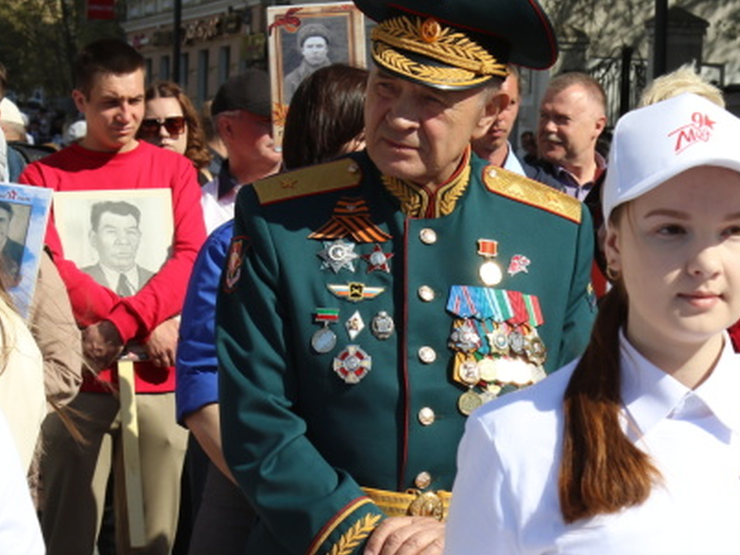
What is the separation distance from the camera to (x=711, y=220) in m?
2.78

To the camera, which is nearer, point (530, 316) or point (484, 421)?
point (484, 421)

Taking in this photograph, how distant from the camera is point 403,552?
3.54m

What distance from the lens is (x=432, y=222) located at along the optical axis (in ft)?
13.1

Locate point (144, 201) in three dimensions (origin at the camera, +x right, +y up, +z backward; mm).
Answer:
(-846, 284, -7226)

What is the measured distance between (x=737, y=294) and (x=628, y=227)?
19cm

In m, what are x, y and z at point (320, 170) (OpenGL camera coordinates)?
(-0.11, 0.23, -4.07)

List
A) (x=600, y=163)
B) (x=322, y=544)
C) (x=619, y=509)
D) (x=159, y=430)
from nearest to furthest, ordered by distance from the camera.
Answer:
1. (x=619, y=509)
2. (x=322, y=544)
3. (x=159, y=430)
4. (x=600, y=163)

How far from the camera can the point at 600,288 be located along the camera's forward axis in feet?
20.5

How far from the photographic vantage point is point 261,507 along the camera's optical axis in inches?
149

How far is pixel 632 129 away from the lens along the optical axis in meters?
2.85

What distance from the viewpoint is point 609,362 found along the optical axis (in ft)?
9.29

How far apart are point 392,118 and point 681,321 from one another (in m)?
1.30

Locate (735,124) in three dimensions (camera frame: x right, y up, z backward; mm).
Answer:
(536, 225, -2825)

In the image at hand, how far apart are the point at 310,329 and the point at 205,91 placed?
48.7 metres

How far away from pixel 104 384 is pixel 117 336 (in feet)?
0.61

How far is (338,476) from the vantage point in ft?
12.5

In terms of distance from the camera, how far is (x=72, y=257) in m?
7.17

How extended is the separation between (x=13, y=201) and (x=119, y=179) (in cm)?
266

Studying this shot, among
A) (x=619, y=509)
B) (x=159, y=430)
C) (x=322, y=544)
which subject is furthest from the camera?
(x=159, y=430)

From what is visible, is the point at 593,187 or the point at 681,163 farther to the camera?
the point at 593,187

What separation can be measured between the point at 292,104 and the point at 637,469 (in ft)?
8.68

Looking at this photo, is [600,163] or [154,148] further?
[600,163]
